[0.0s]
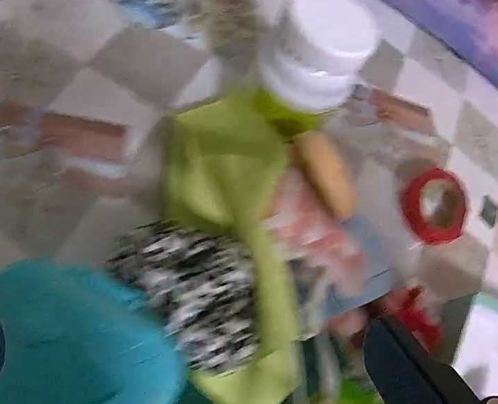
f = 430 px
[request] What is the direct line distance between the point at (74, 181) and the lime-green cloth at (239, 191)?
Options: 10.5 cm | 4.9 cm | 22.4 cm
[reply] 10.5 cm
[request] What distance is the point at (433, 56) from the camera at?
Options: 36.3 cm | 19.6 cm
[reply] 36.3 cm
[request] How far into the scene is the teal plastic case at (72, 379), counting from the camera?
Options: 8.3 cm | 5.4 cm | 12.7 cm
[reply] 12.7 cm
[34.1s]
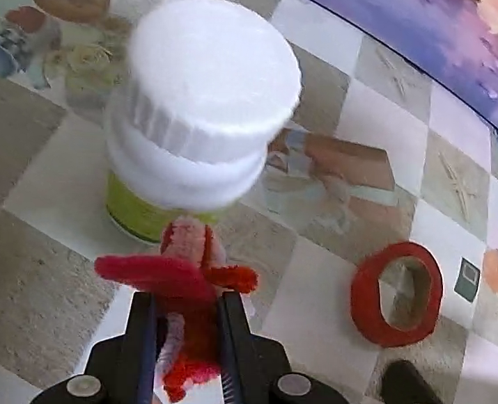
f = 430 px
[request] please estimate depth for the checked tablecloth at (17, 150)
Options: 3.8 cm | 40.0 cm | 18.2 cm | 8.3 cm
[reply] 18.2 cm
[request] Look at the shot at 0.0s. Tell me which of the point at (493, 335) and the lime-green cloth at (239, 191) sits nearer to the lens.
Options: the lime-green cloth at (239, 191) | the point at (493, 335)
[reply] the lime-green cloth at (239, 191)
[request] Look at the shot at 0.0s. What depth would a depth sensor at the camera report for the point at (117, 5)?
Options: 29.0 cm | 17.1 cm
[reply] 29.0 cm
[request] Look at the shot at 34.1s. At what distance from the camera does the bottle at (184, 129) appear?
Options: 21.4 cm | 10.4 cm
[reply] 10.4 cm
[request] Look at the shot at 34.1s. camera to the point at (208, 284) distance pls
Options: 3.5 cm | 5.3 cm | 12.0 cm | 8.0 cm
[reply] 12.0 cm
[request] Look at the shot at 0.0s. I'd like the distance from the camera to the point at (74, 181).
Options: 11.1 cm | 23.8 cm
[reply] 23.8 cm
